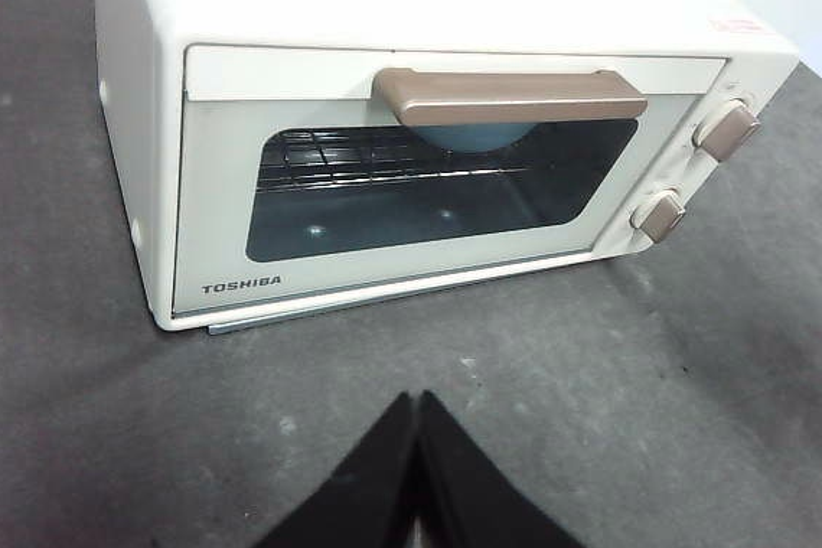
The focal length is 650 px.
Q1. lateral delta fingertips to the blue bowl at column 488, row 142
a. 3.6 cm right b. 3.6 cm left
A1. a

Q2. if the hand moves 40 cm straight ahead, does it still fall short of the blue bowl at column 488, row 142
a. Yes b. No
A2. b

